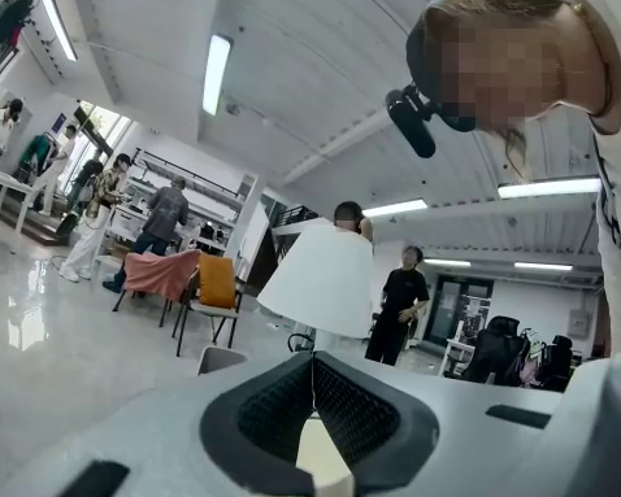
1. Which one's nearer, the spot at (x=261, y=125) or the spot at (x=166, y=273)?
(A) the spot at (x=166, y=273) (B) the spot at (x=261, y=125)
(A) the spot at (x=166, y=273)
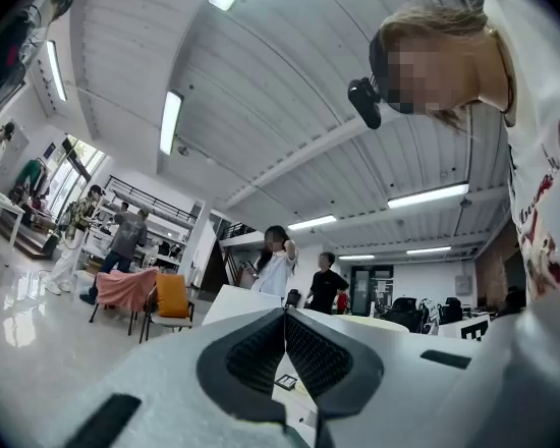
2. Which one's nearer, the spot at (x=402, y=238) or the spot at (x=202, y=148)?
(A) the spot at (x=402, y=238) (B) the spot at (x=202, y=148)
(B) the spot at (x=202, y=148)
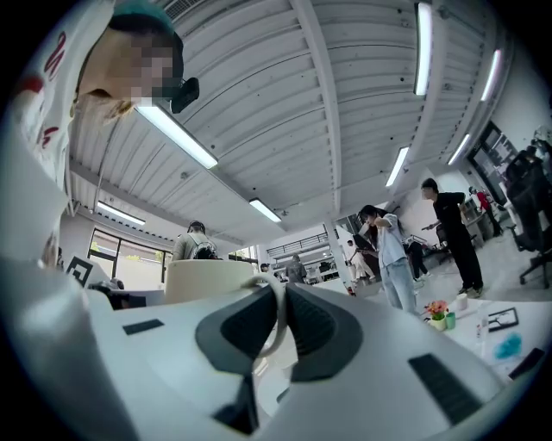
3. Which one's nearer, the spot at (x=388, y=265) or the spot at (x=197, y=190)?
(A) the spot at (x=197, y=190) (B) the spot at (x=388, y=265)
(B) the spot at (x=388, y=265)
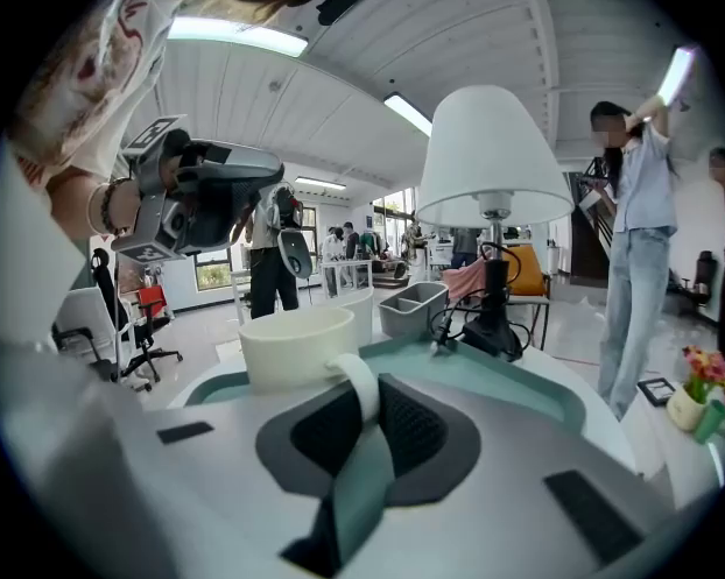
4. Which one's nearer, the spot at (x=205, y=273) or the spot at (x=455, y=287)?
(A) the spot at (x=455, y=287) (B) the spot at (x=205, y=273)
(A) the spot at (x=455, y=287)
